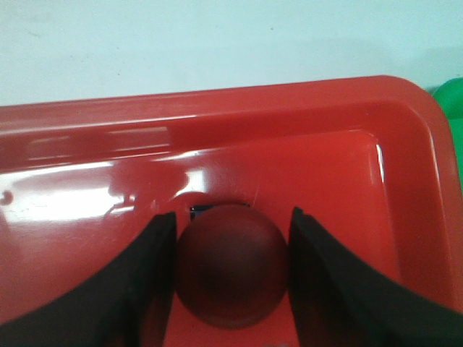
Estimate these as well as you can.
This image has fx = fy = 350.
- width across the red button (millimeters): 36
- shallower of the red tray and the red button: red button
